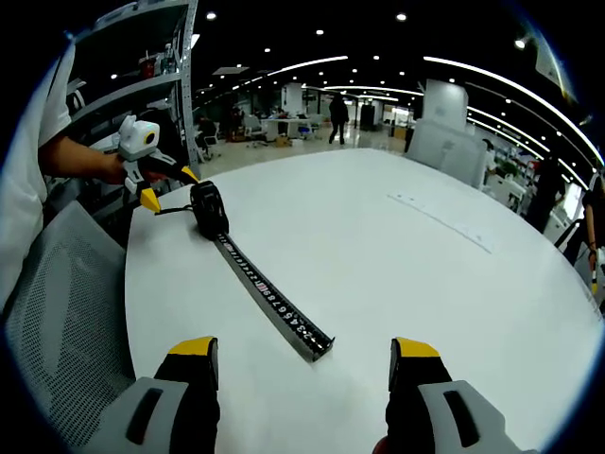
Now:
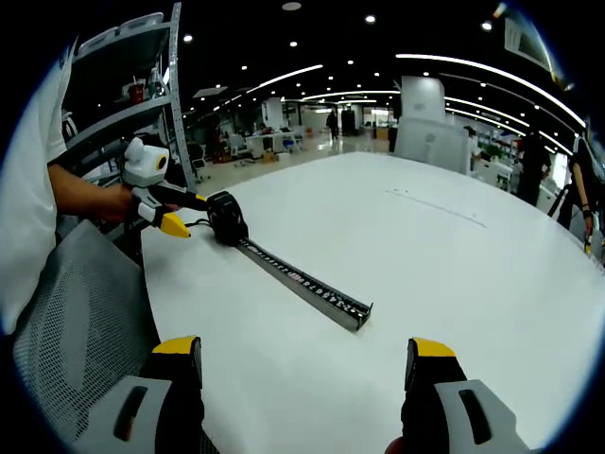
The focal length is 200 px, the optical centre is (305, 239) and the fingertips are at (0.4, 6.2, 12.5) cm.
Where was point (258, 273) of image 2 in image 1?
[228, 275]
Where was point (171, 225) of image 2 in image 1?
[147, 202]
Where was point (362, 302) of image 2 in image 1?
[327, 330]
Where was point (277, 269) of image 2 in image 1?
[246, 274]
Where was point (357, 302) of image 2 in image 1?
[319, 330]
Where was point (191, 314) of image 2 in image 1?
[160, 305]
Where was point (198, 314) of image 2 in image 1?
[166, 306]
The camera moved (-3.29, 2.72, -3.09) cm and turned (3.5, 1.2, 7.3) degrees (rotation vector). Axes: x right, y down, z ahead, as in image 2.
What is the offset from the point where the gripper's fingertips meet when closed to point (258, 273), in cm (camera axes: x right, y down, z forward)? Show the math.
In image 1: (228, 275)
Lens distortion: too large to triangulate
Depth ≈ 26.8 cm
Right of the camera ≈ -6.5 cm
Down from the camera ≈ 4.7 cm
Offset = (right, down, depth) - fingertips = (-6.5, 4.7, 26.8) - (0.4, 6.2, 12.5) = (-6.9, -1.5, 14.3) cm
Would closing now pinch that exact spot? no
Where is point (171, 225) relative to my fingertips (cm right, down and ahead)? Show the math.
In image 1: (147, 202)
Lens distortion: too large to triangulate
Depth ≈ 22.7 cm
Right of the camera ≈ -18.2 cm
Down from the camera ≈ -1.9 cm
Offset = (right, down, depth) - fingertips = (-18.2, -1.9, 22.7) - (0.4, 6.2, 12.5) = (-18.6, -8.1, 10.2) cm
Would closing now pinch that exact spot? no
